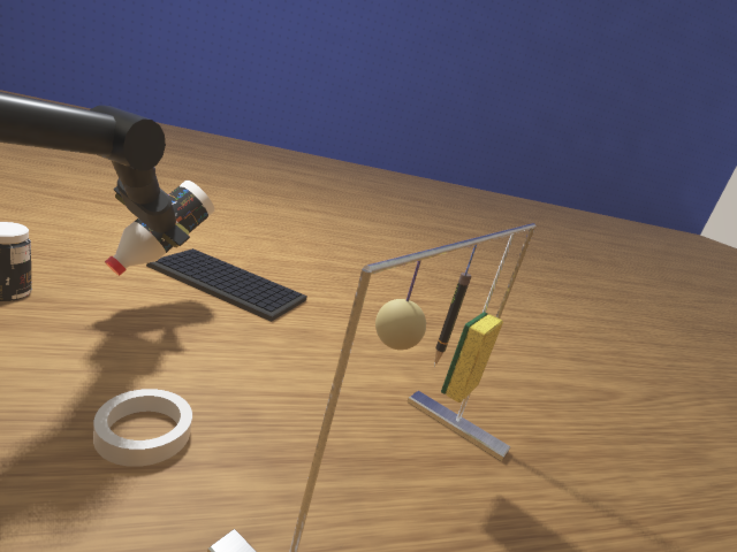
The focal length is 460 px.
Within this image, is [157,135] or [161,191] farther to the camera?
[161,191]

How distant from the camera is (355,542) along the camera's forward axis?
0.472 metres

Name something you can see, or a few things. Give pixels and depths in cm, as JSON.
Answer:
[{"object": "sponge", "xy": [471, 355], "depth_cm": 51.0}, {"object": "pencil", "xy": [451, 315], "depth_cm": 45.6}, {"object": "bottle", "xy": [152, 243], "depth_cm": 70.5}]

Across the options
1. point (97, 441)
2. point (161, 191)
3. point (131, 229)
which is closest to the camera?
point (97, 441)

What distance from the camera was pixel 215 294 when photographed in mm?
877

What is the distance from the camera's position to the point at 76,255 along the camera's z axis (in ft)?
2.951

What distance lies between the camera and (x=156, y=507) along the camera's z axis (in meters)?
0.454

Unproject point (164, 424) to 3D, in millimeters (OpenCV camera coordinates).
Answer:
(-247, 180, 555)

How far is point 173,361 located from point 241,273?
0.330 meters

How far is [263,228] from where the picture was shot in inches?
52.53

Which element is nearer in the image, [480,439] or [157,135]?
[157,135]

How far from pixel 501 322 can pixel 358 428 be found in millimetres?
249

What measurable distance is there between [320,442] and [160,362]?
42.5 centimetres

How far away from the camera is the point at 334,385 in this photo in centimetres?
31.1

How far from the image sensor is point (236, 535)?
1.428ft

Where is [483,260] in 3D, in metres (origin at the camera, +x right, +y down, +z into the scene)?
(0.397, -0.054, 1.593)

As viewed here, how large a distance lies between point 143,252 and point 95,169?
0.977 metres

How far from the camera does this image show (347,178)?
2.430 meters
